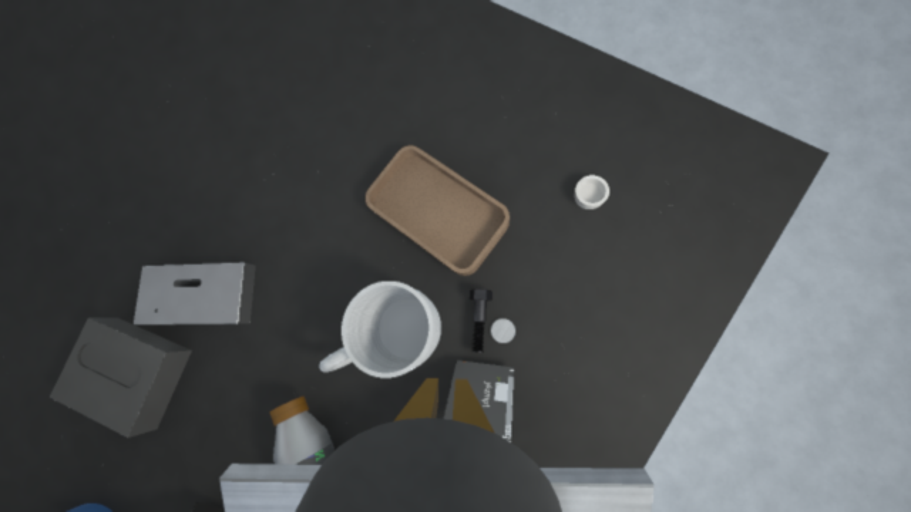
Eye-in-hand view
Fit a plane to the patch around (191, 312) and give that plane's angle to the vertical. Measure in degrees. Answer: 90°.
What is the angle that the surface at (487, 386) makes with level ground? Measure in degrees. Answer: 49°.
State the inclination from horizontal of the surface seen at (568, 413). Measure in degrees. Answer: 0°.
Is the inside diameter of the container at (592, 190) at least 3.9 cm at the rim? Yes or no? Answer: No.
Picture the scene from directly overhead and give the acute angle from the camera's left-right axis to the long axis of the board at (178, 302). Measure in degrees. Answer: 1°.
